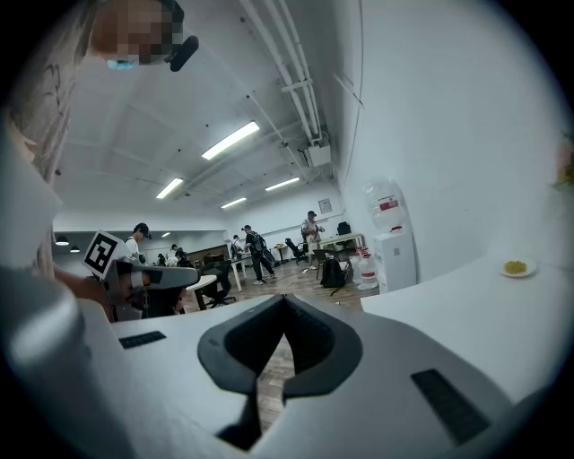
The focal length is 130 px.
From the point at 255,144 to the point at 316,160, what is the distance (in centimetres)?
166.1

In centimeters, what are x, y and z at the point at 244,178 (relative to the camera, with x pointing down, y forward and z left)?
(-181.6, 468.4, 144.3)

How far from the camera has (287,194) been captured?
17.925 ft

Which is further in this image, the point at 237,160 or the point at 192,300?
the point at 237,160

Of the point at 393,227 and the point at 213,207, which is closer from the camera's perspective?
the point at 393,227

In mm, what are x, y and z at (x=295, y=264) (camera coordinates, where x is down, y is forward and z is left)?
(1334, 4993, -432)

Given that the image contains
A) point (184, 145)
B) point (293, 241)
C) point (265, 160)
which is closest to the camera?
point (184, 145)

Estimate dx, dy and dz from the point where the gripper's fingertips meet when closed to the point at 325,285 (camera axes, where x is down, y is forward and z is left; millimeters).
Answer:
(977, 2184, -749)

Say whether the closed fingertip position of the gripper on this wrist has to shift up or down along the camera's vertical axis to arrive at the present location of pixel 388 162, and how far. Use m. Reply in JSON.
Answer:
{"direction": "up", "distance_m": 0.646}

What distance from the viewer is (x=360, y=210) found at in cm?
254.1

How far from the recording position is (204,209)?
553.7 centimetres

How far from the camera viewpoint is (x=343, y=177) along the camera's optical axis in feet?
10.958

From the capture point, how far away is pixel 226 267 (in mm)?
2159

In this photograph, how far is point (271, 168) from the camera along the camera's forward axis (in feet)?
14.289

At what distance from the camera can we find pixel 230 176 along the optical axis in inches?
169.72

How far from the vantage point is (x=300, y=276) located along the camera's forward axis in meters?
3.328

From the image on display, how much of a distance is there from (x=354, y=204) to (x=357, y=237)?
767 millimetres

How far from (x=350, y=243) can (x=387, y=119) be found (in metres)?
4.553

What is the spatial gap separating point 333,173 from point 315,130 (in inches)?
122.02

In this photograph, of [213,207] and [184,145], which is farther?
[213,207]

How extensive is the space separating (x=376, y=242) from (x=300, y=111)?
2057mm

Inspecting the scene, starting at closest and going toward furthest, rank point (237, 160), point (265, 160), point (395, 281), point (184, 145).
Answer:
point (395, 281)
point (184, 145)
point (237, 160)
point (265, 160)

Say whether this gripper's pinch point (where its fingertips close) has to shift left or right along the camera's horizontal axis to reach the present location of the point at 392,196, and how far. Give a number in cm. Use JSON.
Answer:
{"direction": "right", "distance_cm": 93.6}

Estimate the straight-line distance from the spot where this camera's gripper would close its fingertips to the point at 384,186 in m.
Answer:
1.338

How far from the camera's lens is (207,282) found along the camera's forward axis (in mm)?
1333

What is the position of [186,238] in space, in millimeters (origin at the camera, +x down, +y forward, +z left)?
(422, 5311, 4378)

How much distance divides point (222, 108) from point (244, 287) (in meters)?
4.161
